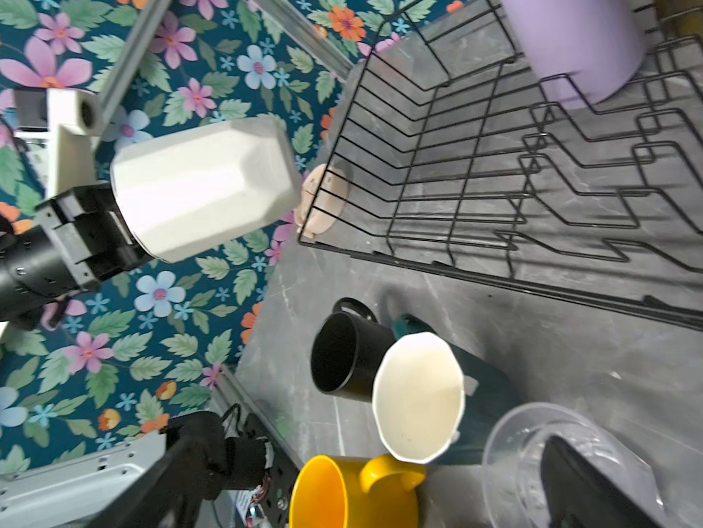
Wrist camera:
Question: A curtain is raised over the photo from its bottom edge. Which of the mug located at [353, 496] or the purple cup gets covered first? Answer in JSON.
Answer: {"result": "the mug"}

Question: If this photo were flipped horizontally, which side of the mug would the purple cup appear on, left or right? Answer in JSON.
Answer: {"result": "left"}

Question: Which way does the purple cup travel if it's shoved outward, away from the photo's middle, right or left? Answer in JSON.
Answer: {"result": "right"}

